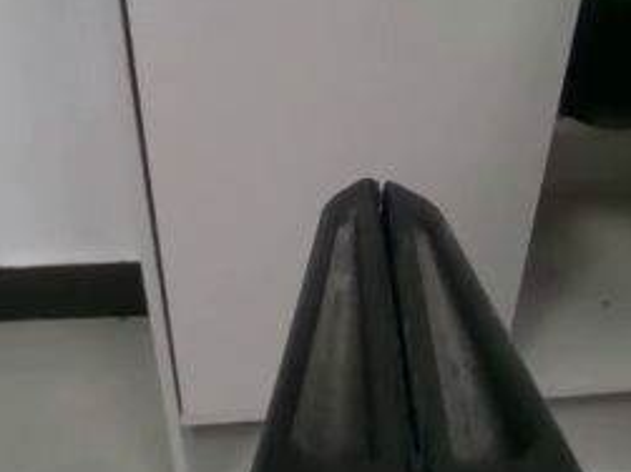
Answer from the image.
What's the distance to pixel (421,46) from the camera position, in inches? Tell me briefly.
Relative to the camera, pixel (421,46) sits at a depth of 15.6 in.
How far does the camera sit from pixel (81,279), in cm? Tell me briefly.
Pixel (81,279) sits 72.8 cm from the camera.
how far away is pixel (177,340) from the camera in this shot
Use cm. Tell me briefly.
Pixel (177,340) lies at roughly 48.9 cm from the camera.
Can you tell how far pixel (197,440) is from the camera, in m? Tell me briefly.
Pixel (197,440) has a depth from the camera of 0.598 m.
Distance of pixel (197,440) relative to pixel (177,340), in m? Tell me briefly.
The distance from pixel (177,340) to pixel (197,440) is 0.140 m.
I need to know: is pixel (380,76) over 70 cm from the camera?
no
